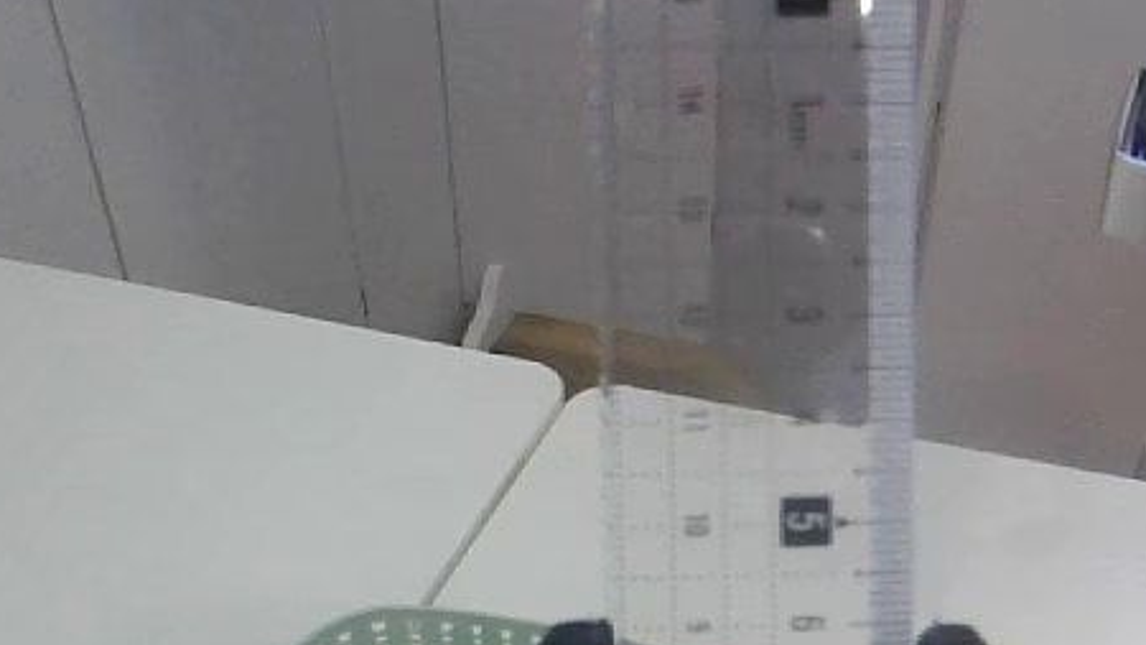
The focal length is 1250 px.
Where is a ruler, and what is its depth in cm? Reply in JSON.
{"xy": [752, 47], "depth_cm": 11.2}
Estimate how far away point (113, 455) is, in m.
0.69
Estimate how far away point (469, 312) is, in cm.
234.8
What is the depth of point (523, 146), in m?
2.07
